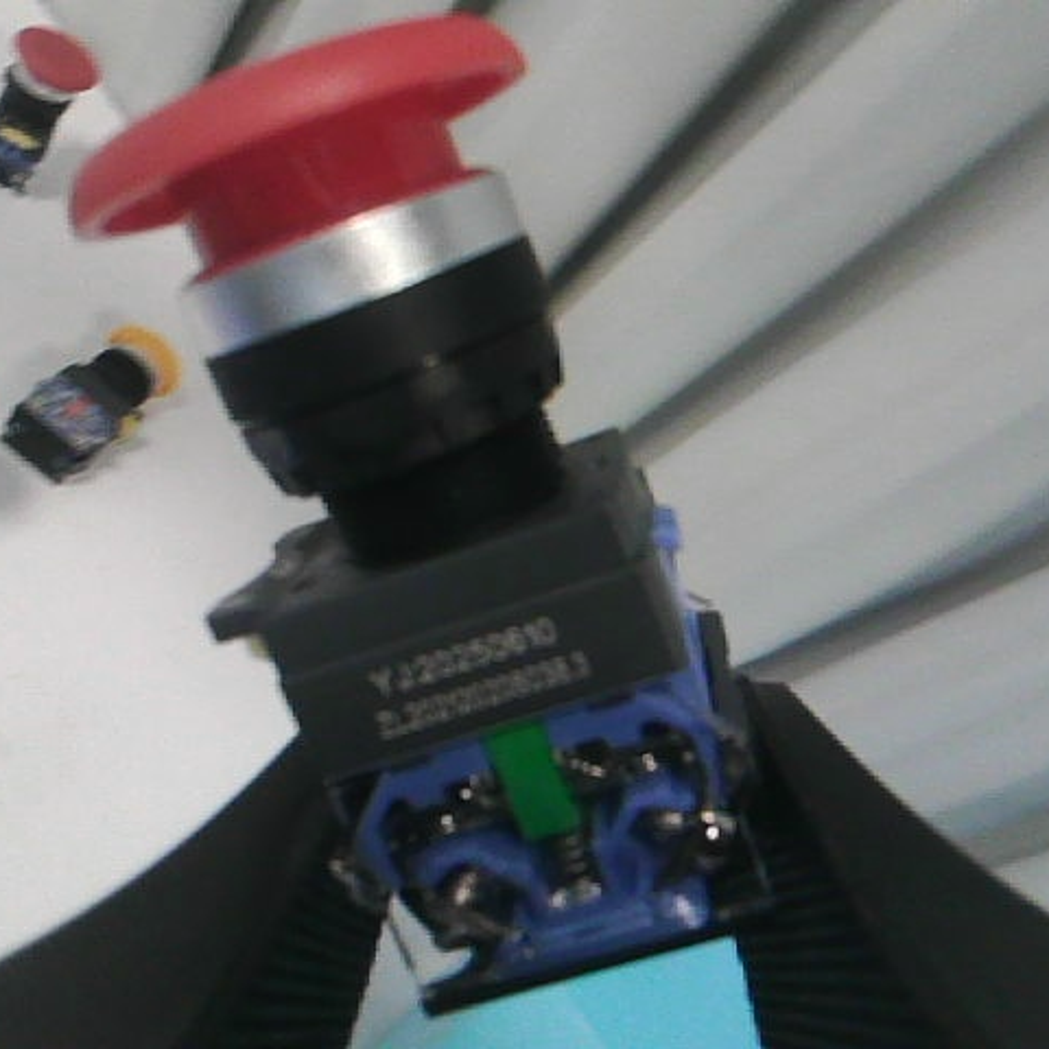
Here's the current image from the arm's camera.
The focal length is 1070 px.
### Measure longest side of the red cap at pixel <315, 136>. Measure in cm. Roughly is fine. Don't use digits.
Four centimetres

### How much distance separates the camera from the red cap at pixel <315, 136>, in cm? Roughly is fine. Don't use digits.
Eight centimetres

